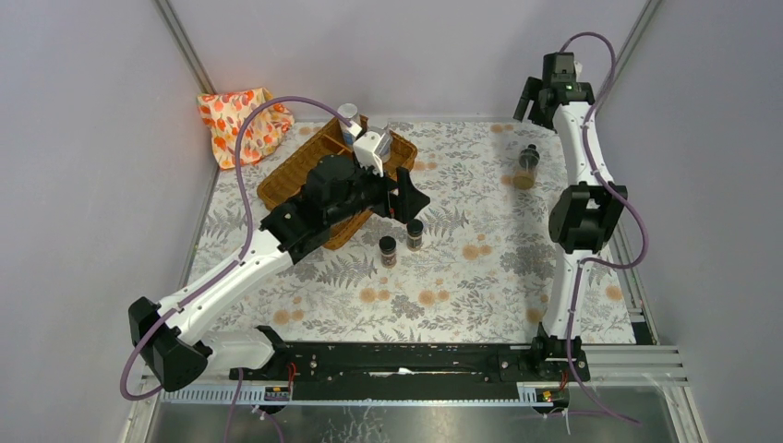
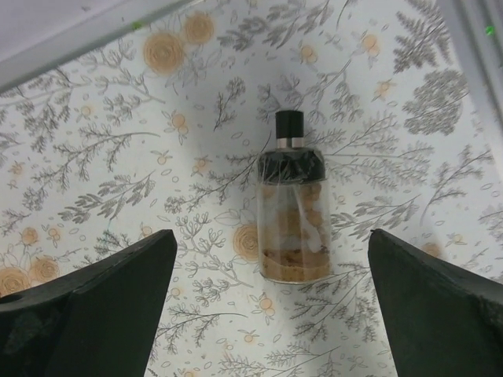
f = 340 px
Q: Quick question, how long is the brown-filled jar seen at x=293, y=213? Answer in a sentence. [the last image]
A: End to end, the brown-filled jar seen at x=293, y=213 spans about 148 mm.
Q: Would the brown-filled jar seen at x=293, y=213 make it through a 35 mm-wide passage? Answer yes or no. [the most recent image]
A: No
